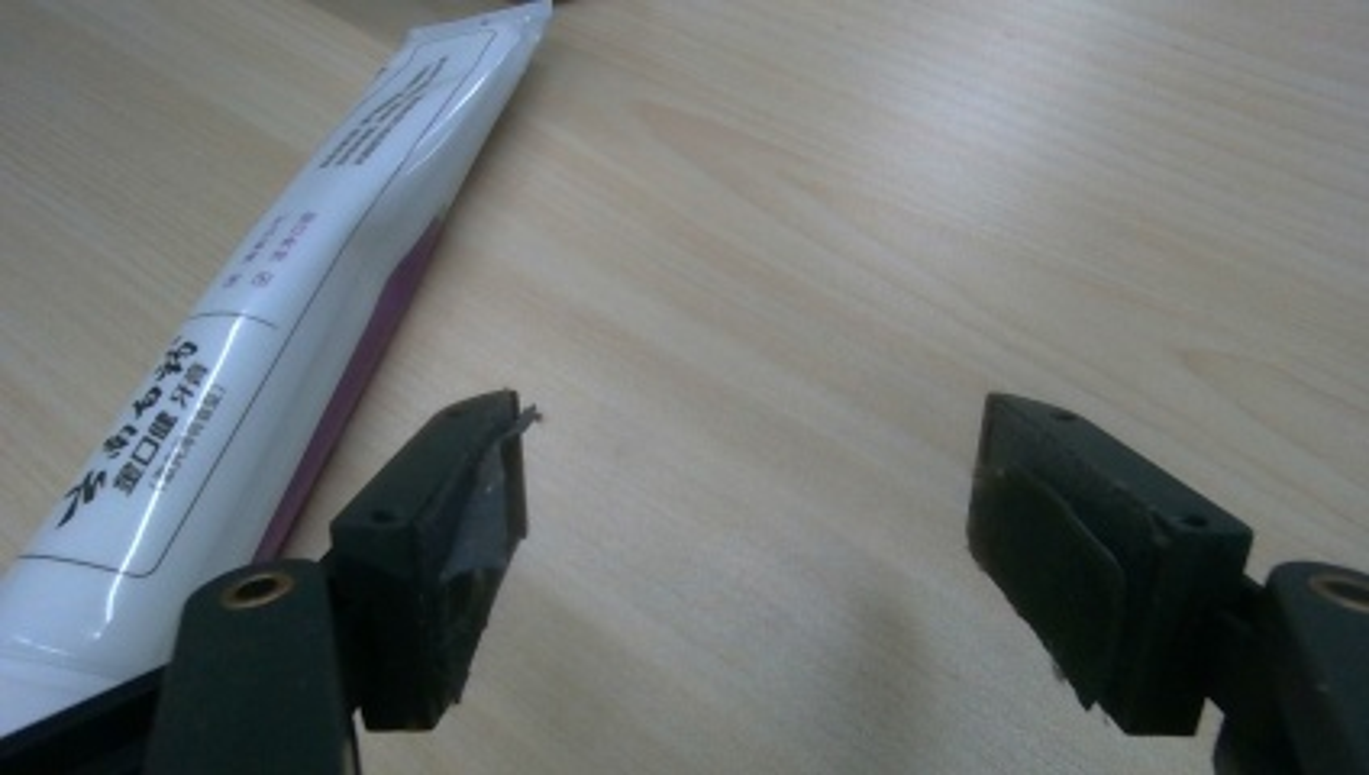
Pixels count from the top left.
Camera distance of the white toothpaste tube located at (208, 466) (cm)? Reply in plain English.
The white toothpaste tube located at (208, 466) sits 11.0 cm from the camera.
